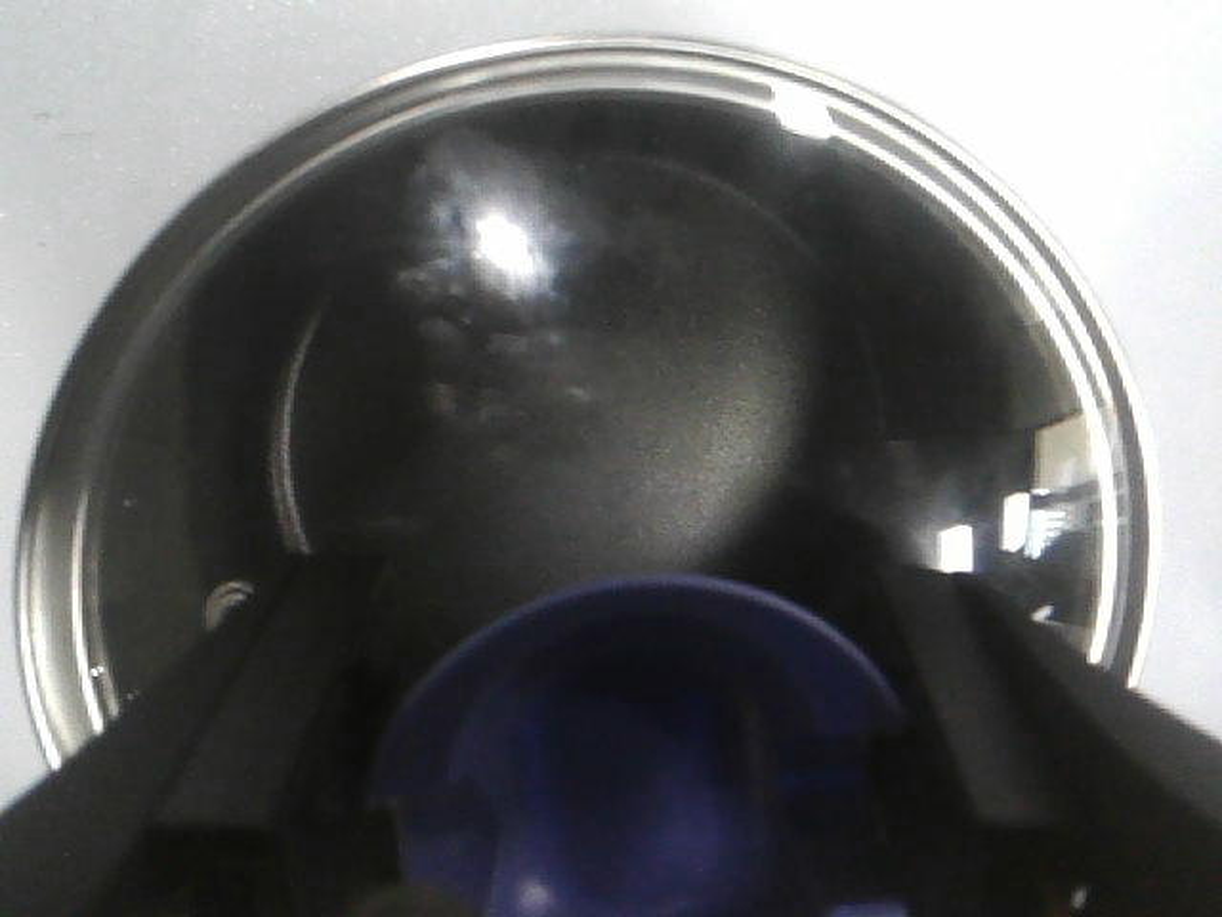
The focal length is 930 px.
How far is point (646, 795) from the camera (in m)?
0.10
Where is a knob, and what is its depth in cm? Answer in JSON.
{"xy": [640, 728], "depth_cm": 10.6}
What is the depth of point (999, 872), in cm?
7.5
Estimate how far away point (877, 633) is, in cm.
10.2
